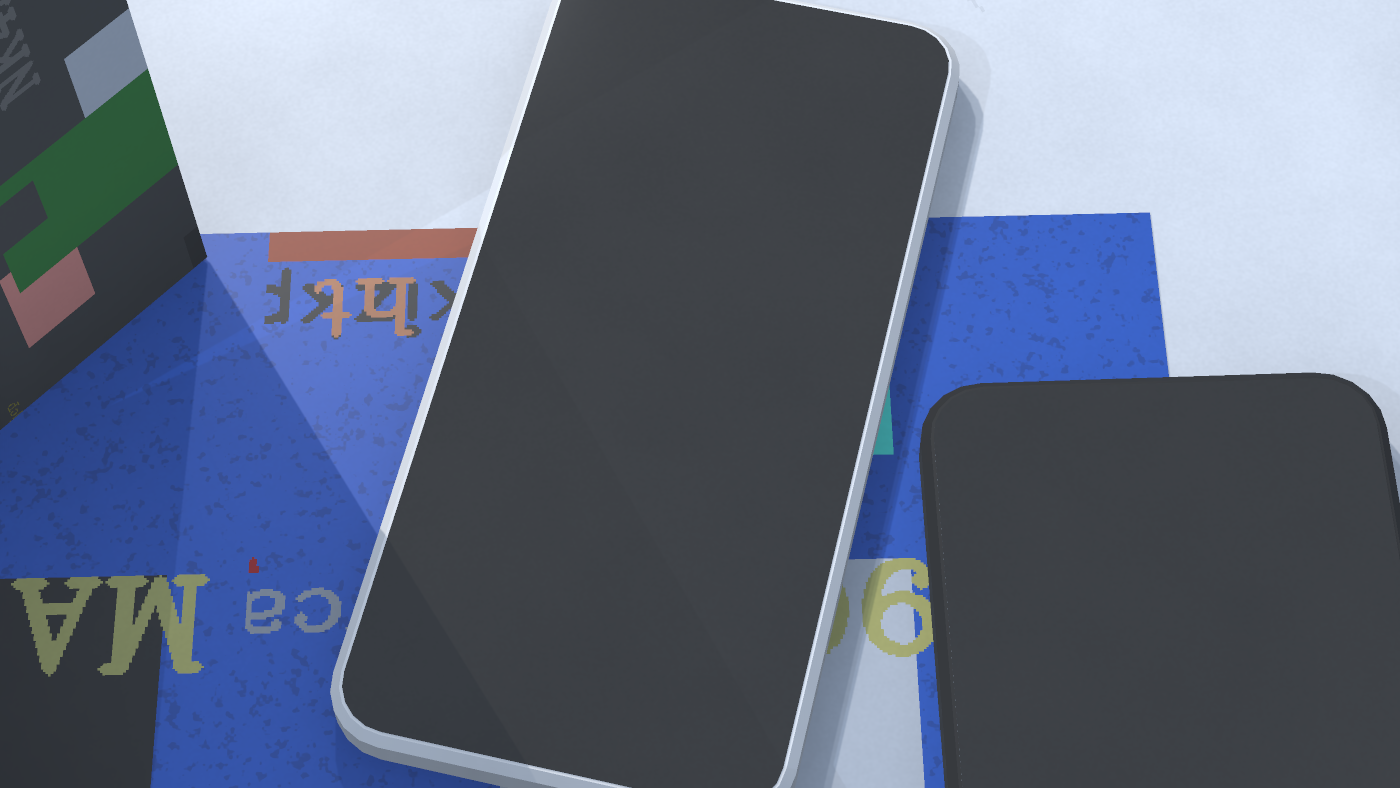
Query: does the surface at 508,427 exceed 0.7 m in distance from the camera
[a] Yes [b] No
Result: [b]
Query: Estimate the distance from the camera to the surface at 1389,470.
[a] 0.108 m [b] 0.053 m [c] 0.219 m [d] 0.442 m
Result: [d]
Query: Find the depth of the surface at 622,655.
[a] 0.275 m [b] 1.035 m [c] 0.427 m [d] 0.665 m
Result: [c]
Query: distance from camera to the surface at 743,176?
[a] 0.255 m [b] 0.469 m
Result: [b]
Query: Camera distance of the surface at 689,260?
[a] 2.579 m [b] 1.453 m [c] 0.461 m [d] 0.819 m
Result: [c]
